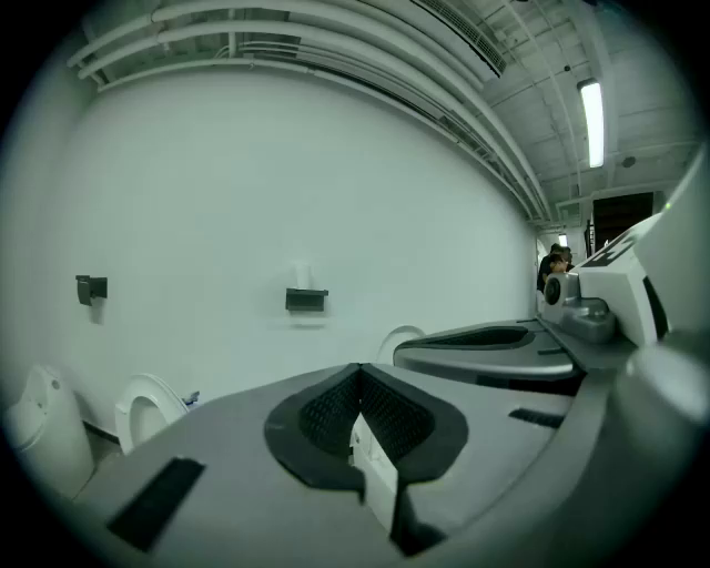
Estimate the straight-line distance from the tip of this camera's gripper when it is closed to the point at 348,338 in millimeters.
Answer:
776

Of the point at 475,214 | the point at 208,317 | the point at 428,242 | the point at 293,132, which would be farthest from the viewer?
the point at 475,214

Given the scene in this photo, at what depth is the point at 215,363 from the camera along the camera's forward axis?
58.8 centimetres

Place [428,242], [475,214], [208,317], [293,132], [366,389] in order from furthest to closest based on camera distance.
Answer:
1. [475,214]
2. [428,242]
3. [293,132]
4. [208,317]
5. [366,389]

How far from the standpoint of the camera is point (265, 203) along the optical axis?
0.67 metres

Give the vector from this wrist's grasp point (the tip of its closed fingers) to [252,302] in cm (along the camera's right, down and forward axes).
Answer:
(-46.3, 3.1, 55.5)

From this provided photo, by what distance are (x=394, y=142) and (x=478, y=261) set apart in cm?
124.2

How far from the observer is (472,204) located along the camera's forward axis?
133.2 cm

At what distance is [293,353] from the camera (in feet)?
2.42

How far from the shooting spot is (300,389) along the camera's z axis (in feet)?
0.23

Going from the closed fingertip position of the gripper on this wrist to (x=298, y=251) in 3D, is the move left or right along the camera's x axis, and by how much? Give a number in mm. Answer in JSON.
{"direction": "left", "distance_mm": 272}

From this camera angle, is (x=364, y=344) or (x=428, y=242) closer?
(x=364, y=344)

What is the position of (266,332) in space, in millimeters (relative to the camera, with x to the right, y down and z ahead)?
(-404, 223, 689)

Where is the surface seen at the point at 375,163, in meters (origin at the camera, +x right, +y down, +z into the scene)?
(0.120, -0.741, 0.904)

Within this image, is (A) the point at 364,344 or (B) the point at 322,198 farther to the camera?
(A) the point at 364,344

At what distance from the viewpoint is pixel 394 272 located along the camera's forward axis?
37.53 inches

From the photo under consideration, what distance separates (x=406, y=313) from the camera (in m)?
0.99

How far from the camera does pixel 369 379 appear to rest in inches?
3.65

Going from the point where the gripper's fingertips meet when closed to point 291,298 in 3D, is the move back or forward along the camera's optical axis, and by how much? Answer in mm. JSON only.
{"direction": "forward", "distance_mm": 611}

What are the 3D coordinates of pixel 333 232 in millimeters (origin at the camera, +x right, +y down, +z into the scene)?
(-113, -253, 808)

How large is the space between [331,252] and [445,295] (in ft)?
2.90

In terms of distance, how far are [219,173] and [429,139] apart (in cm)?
158.8

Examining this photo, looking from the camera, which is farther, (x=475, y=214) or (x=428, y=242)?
(x=475, y=214)

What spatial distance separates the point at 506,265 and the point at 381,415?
2.47 m

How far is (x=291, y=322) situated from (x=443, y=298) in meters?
1.02

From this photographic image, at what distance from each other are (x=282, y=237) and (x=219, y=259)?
296 mm

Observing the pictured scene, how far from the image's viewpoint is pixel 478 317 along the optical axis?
136.9 centimetres
